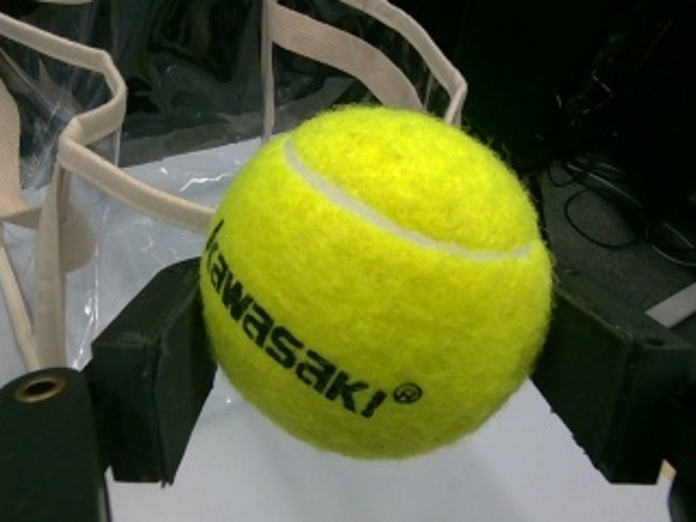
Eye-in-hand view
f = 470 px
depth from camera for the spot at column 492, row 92 1489mm
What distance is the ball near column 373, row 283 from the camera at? 63mm
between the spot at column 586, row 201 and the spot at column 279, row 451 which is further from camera the spot at column 586, row 201
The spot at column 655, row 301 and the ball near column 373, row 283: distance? 1635mm
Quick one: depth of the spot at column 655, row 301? 1423mm
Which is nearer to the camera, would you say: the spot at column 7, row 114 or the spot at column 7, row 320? the spot at column 7, row 114
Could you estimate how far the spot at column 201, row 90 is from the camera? 384mm
